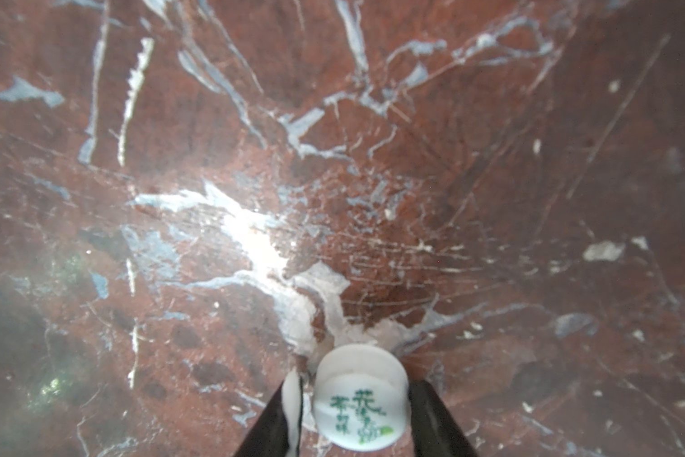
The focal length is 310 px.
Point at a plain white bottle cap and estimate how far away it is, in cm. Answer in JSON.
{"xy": [361, 411], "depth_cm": 8.8}
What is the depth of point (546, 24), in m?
0.064
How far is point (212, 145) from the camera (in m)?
0.078
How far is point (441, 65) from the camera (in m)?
0.068
